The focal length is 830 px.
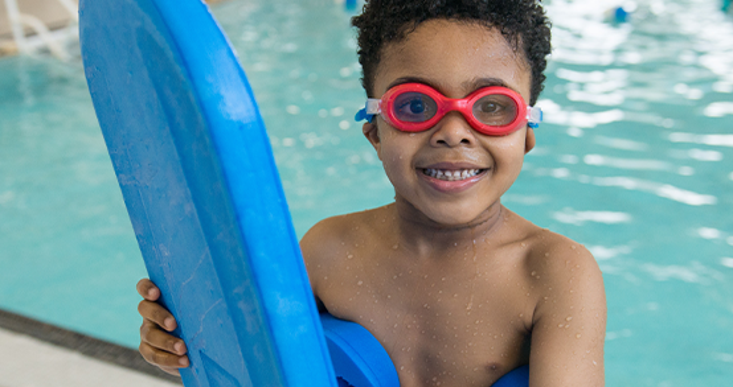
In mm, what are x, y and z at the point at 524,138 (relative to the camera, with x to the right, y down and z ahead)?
(215, -75, 1146)

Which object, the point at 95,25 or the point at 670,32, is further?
the point at 670,32

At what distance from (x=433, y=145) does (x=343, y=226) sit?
1.04ft

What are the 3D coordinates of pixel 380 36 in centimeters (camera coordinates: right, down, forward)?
(2, -22, 116)

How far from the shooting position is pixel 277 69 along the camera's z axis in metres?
7.54

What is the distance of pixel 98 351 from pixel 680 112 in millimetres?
4617

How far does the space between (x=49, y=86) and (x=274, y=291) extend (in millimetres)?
6993

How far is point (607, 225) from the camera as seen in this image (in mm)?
4597

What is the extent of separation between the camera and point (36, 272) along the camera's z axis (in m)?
4.22

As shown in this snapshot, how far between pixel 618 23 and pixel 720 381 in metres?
5.89

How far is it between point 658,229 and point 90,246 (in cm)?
308

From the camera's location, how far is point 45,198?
5.05 metres

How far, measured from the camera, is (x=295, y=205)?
16.2ft

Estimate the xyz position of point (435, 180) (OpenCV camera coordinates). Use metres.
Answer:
(0.09, -0.02, 1.11)

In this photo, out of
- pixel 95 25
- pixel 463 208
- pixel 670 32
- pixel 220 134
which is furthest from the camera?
pixel 670 32

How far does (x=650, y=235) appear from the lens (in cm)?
447

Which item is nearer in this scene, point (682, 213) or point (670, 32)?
point (682, 213)

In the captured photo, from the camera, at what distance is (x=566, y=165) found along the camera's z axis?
17.6ft

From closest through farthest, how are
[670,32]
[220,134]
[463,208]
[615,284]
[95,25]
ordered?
[220,134]
[95,25]
[463,208]
[615,284]
[670,32]

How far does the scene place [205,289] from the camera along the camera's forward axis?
900mm

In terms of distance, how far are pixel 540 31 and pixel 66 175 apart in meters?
4.77

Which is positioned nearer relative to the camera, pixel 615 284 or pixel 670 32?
pixel 615 284

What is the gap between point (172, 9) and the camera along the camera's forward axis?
75cm
